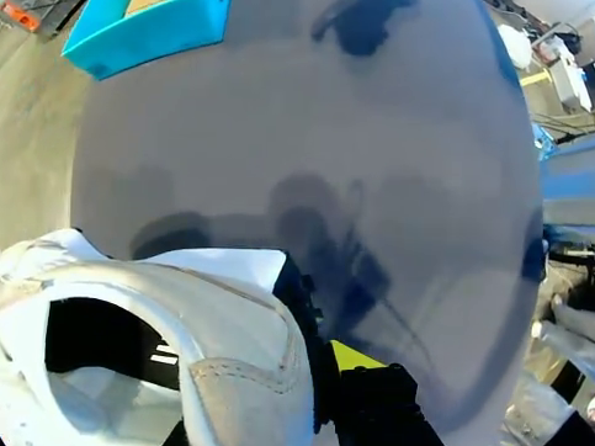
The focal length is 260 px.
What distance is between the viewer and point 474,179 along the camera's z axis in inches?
14.56

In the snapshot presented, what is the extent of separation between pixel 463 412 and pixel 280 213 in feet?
1.85

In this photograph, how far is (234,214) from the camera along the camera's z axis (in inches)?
14.84

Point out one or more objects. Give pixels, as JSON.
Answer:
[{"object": "shoe", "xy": [159, 361]}]

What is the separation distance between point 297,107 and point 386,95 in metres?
0.15

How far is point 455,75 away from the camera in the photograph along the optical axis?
14.65 inches

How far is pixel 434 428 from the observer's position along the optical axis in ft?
1.19

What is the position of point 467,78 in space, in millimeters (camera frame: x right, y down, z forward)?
(327, -292, 371)

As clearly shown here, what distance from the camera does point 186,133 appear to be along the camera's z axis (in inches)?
14.97

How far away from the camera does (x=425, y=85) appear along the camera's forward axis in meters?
0.37

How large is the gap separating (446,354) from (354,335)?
188 millimetres

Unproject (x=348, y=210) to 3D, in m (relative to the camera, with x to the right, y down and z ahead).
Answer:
(0.073, -0.019, 0.374)

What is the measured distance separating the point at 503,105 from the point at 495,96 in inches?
0.93

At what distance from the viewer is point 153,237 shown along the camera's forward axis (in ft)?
1.24

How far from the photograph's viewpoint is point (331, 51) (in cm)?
37.7
